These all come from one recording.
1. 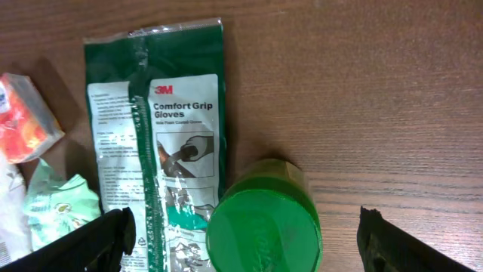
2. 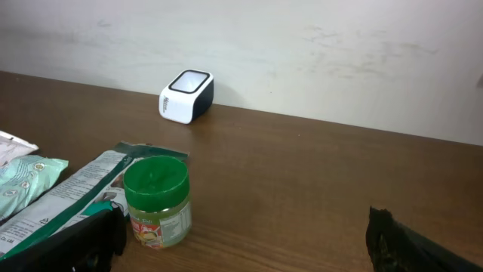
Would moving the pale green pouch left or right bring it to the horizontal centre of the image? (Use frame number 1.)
right

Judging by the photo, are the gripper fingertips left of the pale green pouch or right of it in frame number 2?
right

